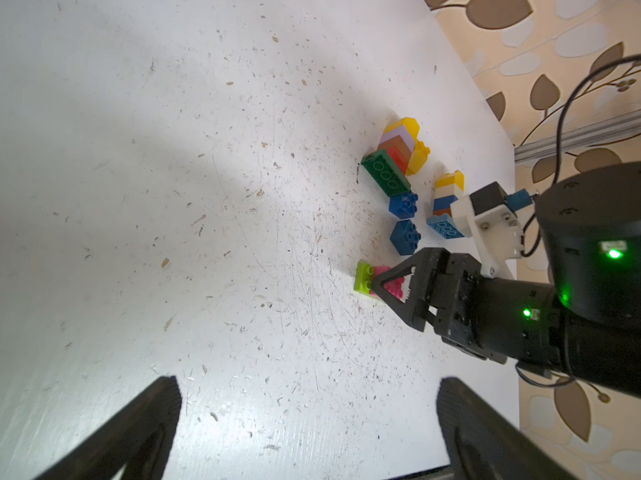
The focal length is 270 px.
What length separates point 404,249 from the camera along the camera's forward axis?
0.358 m

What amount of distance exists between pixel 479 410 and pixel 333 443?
232mm

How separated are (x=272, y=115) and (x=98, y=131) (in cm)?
13.8

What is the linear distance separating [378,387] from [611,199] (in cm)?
26.2

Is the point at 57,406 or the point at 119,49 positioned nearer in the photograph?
the point at 57,406

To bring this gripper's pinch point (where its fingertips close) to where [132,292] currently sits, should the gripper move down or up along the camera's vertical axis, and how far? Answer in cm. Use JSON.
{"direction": "up", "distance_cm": 1.9}

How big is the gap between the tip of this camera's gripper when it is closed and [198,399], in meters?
0.135

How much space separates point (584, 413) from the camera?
0.586 m

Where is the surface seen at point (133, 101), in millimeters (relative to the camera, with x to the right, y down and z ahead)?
(-128, -89, 178)

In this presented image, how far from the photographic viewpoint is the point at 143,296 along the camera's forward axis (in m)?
0.171

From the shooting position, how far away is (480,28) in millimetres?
550

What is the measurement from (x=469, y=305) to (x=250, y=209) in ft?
0.644

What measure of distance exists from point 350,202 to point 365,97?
0.141 m

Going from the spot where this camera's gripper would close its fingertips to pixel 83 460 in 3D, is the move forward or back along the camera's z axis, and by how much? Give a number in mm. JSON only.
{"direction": "back", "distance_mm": 38}

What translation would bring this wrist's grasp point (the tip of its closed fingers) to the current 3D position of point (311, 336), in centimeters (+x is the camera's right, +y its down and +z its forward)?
(-0.5, 3.6, 16.2)

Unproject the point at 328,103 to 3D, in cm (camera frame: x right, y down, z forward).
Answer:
(0.9, -14.5, 30.5)

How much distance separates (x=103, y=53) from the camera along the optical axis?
16.9 cm

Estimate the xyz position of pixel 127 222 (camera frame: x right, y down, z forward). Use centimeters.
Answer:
(-12.6, -1.1, 16.9)

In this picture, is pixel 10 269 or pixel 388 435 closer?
pixel 10 269

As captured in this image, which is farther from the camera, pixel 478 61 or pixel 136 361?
pixel 478 61

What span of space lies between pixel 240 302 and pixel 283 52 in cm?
23.3

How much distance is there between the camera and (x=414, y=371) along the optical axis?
1.183ft

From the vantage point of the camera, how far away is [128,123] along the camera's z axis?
175mm

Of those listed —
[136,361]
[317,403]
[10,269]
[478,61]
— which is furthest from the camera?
[478,61]

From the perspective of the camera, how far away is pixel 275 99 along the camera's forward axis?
257mm

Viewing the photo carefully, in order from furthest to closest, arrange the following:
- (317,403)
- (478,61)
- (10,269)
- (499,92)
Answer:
(499,92)
(478,61)
(317,403)
(10,269)

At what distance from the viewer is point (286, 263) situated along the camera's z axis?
0.247m
